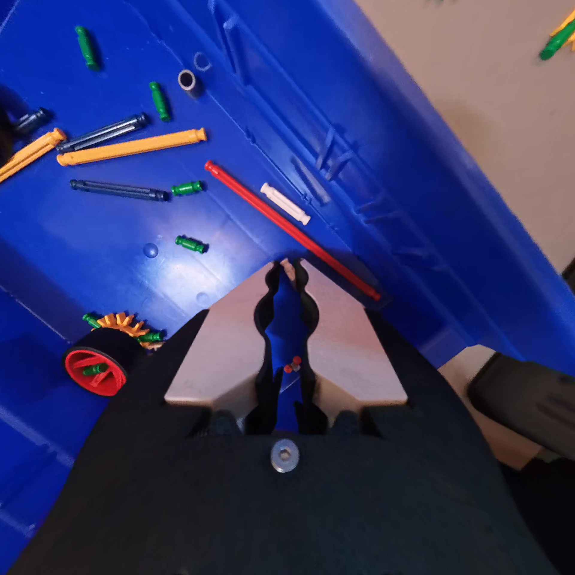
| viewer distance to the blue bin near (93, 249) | 0.154 metres |
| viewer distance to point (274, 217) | 0.142 metres |
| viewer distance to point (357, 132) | 0.062 metres |
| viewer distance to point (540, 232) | 0.148 metres |
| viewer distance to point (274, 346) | 0.167 metres |
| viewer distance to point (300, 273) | 0.120 metres |
